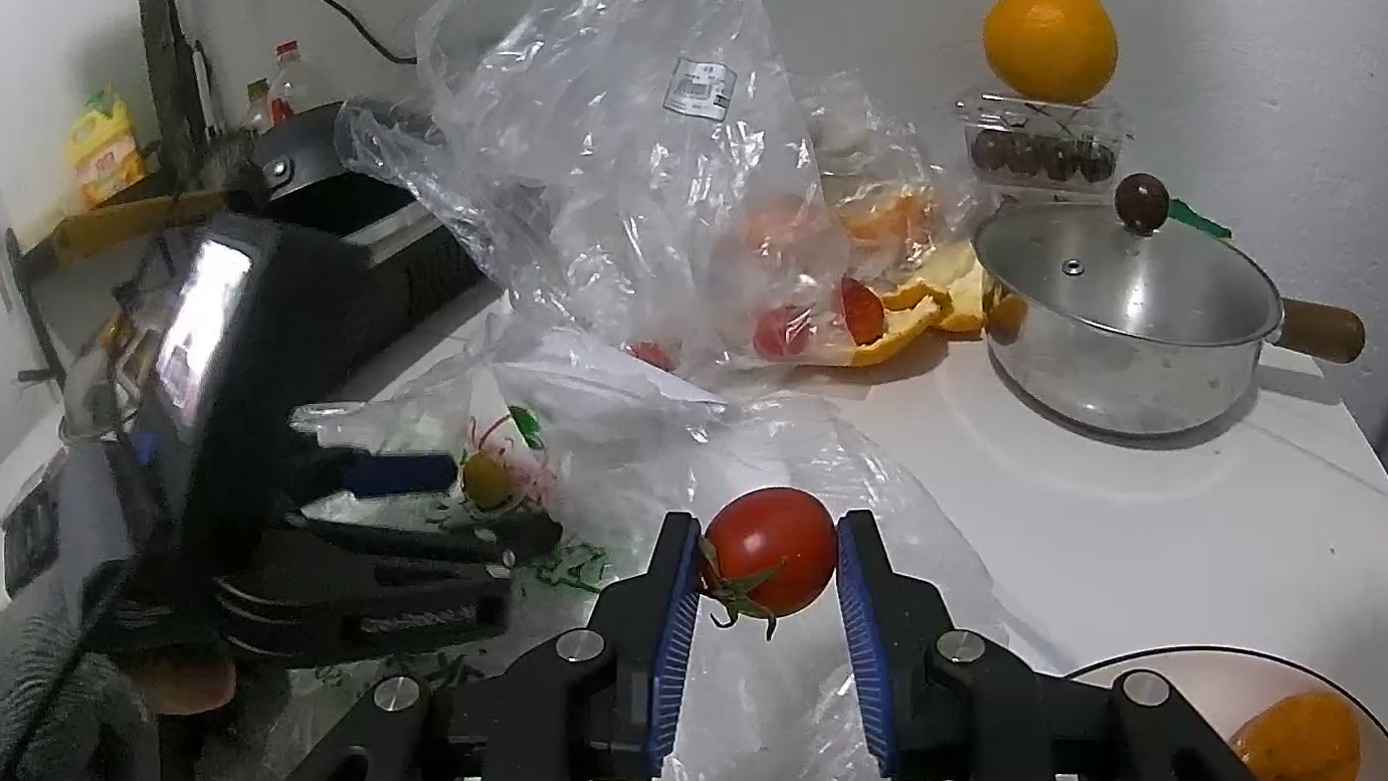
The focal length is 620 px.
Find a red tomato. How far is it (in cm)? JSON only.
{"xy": [773, 541], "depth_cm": 11.0}
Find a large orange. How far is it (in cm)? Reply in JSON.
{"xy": [1046, 32], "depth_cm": 32.7}
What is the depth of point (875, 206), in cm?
36.7
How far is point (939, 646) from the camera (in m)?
0.076
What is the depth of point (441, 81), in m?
0.247
